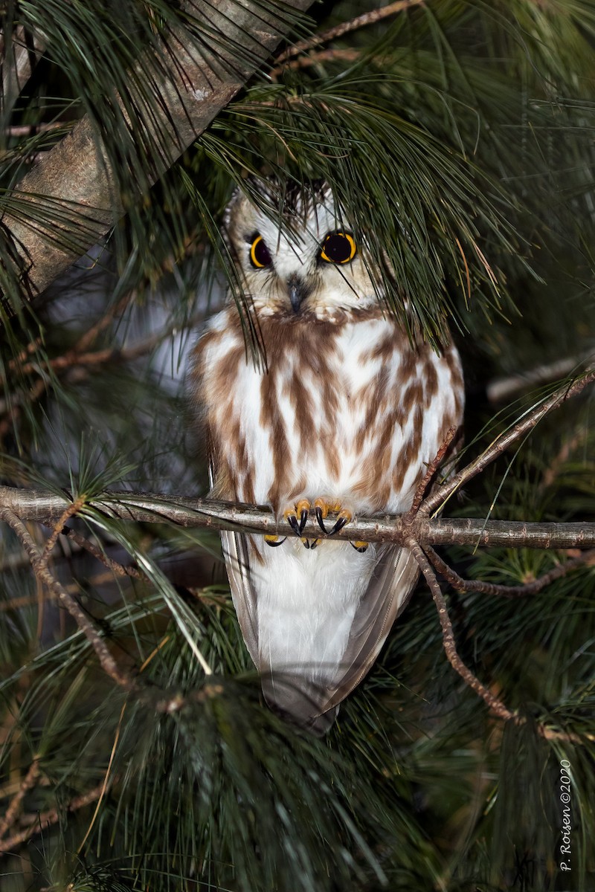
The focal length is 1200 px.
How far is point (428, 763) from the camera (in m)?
0.396
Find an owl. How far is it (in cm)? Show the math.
Location: (316, 445)
Endpoints: (312, 186), (325, 731)
Size in the image = √((325 − 312)² + (731 − 186)²) = 545 px
True size ≈ 18.3 cm
Depth = focal length × true size / size in the image = 1200 × 18.3 / 545 = 40.3 cm
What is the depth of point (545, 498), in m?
0.429
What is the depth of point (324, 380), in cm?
39.6
